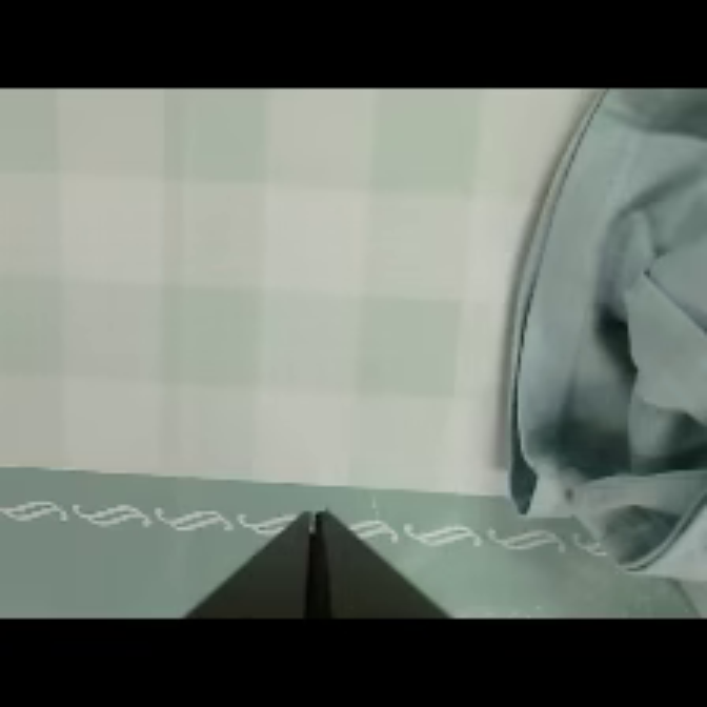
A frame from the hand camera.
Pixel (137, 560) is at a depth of 32.5cm.
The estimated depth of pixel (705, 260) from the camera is 28.6cm.
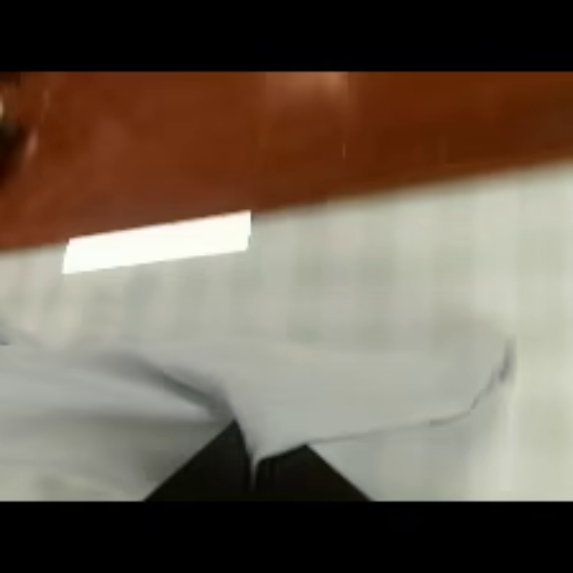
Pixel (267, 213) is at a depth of 72.5cm.
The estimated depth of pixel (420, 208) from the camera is 63.2cm.
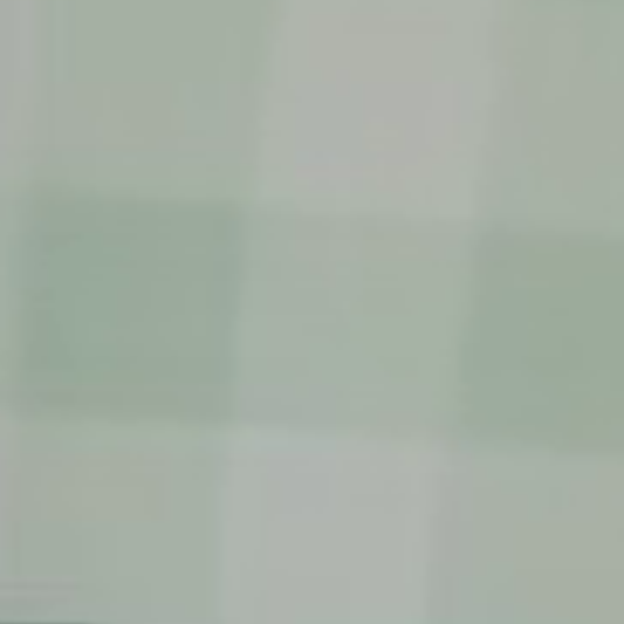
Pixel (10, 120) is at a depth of 28.2cm.
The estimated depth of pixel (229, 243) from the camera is 29.4cm.
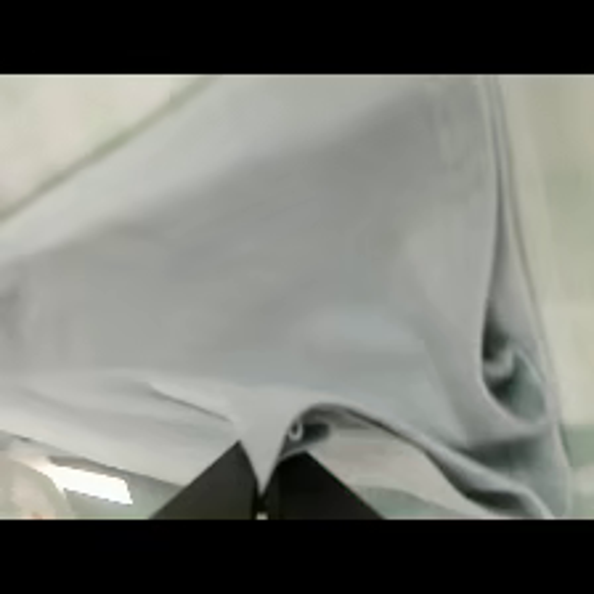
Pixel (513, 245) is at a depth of 20.5cm.
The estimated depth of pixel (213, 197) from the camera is 28.0cm.
